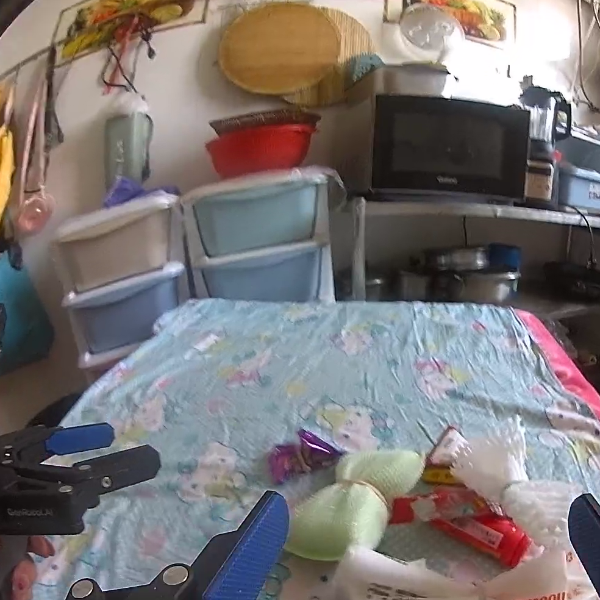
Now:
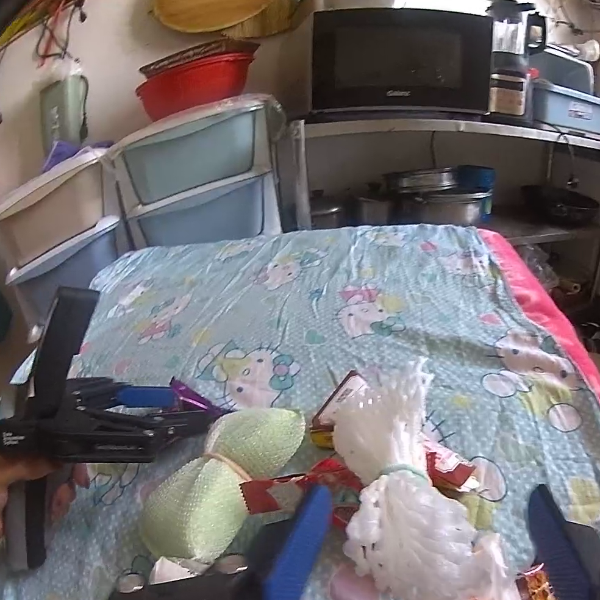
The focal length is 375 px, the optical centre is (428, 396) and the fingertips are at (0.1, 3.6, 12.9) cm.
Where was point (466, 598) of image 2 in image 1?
[567, 555]
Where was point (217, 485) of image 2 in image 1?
[369, 501]
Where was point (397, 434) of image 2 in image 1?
[512, 462]
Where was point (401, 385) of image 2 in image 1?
[505, 433]
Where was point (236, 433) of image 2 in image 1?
[374, 465]
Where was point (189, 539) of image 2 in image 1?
[354, 538]
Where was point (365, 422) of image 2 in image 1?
[484, 456]
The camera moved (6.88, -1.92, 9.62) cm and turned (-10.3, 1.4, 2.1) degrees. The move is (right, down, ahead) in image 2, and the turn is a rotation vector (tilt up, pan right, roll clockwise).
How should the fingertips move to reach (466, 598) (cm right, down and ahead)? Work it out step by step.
Match in image 1: (567, 555)
Lens distortion: noticeable, but triangulation still works here
Without the rotation = (567, 555) rotated by (10.3, -1.4, -2.1) degrees = (554, 475)
Disparity in y = 475 - 598 = -123 px
Pixels from centre = 475 - 396 = 79 px
Depth = (focal length * move down - pixels from centre * move ahead) / disparity = (375 * (-1.92) - 79 * 9.62) / (-123) = (-720 - 759.98) / (-123) = -1479.98 / (-123) = 12.0 cm
Right of the camera ~ 1.3 cm
Down from the camera ~ 7.2 cm
Offset = (right, down, depth) - fingertips = (1.3, 7.2, 12.0) - (0.1, 3.6, 12.9) = (1.2, 3.6, -0.9) cm
Between the fingers? no
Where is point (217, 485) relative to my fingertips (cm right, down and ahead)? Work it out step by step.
Match in image 1: (369, 501)
Lens distortion: too large to triangulate
Depth ~ 18.2 cm
Right of the camera ~ -11.8 cm
Down from the camera ~ 4.9 cm
Offset = (right, down, depth) - fingertips = (-11.8, 4.9, 18.2) - (0.1, 3.6, 12.9) = (-11.9, 1.3, 5.3) cm
Between the fingers? no
